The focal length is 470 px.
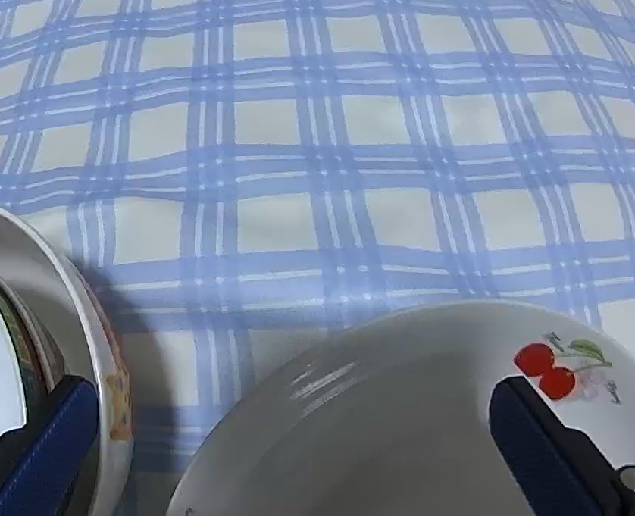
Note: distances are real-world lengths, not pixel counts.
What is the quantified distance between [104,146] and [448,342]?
168 mm

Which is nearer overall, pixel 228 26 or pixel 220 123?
pixel 220 123

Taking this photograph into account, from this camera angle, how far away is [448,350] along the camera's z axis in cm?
13.9

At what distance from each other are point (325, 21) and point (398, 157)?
0.302 feet

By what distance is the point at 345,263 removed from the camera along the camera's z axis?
0.552ft

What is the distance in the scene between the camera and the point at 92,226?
16.6 centimetres

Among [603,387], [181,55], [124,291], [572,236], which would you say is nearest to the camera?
[603,387]

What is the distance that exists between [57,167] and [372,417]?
0.569 ft

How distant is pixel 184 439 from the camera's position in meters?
0.152

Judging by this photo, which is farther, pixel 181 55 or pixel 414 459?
pixel 181 55

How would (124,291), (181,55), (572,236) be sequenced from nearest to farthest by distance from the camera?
(124,291) → (572,236) → (181,55)

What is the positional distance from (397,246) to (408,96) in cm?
8.3

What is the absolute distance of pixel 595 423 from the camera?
0.135 m

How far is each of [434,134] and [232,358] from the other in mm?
133

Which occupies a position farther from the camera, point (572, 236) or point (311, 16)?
point (311, 16)

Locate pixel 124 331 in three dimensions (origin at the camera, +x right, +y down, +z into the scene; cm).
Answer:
(-7.1, 2.7, 16.0)

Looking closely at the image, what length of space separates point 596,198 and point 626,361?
3.82 inches

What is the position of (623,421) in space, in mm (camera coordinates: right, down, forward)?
(107, 57, 130)

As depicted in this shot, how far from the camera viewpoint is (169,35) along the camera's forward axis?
22.3 cm

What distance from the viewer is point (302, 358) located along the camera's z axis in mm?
126

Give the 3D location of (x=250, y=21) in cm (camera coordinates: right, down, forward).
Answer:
(-3.5, -12.7, 22.7)

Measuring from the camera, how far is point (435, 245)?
7.14 inches

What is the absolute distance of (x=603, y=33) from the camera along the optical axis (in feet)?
0.787
